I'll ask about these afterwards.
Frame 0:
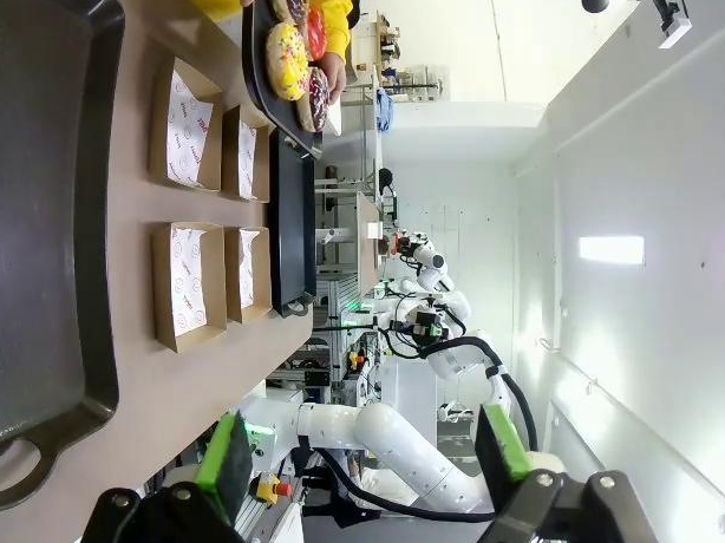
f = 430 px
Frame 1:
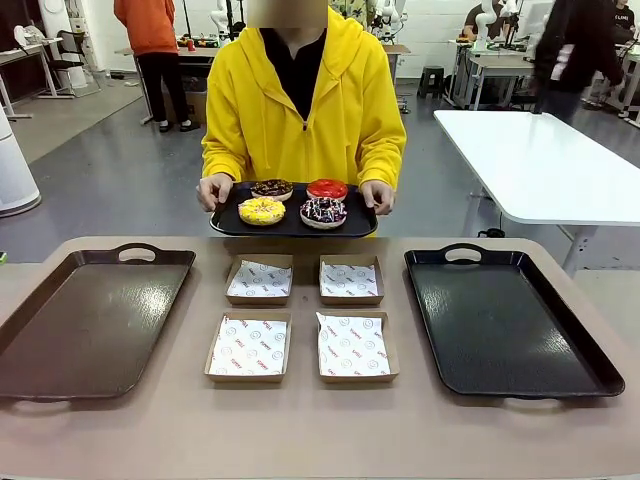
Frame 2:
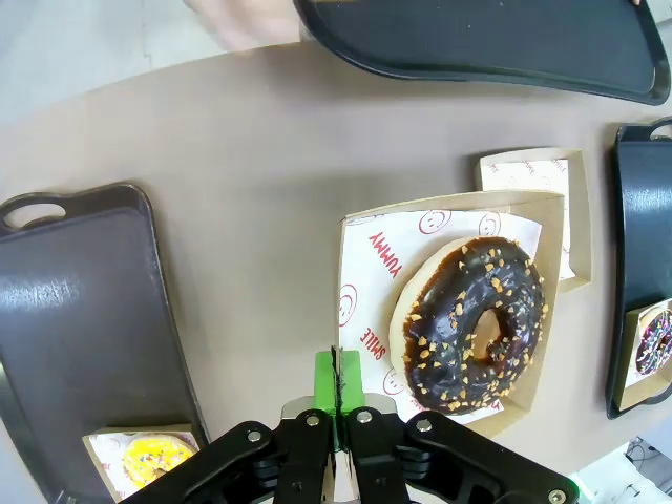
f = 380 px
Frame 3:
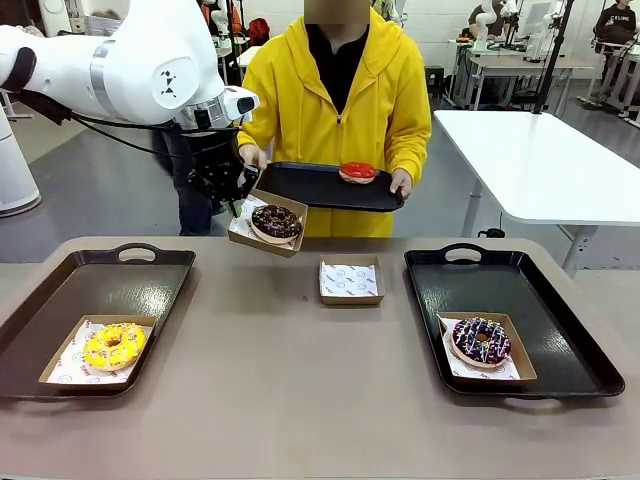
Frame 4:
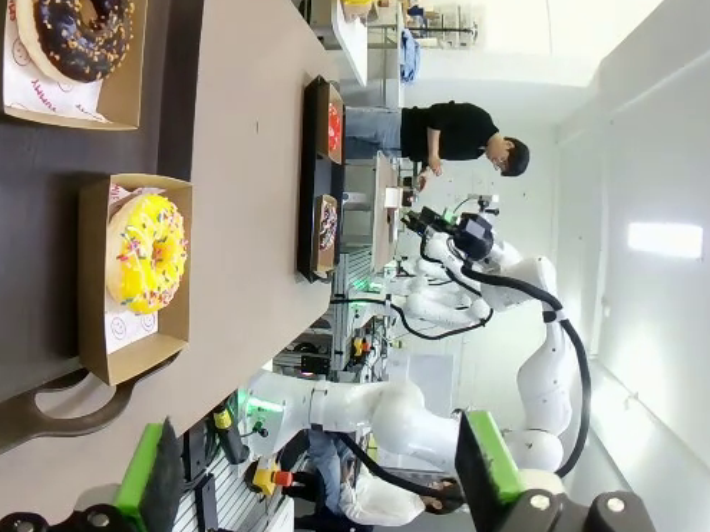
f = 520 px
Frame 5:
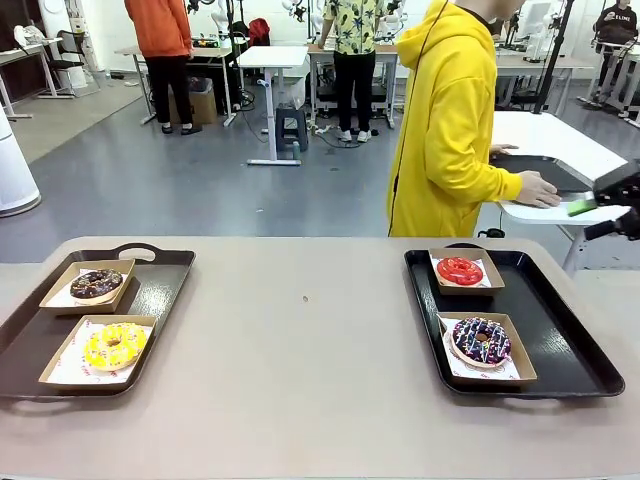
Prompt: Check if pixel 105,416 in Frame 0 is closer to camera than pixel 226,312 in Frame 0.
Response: yes

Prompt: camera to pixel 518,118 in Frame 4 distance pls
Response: Roughly 4.91 metres from the viewpoint.

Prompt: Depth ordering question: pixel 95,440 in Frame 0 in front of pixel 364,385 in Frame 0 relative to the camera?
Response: yes

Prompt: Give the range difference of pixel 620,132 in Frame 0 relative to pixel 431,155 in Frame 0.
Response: -2.22 metres, approximately.

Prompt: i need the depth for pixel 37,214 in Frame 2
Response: 0.29 metres.

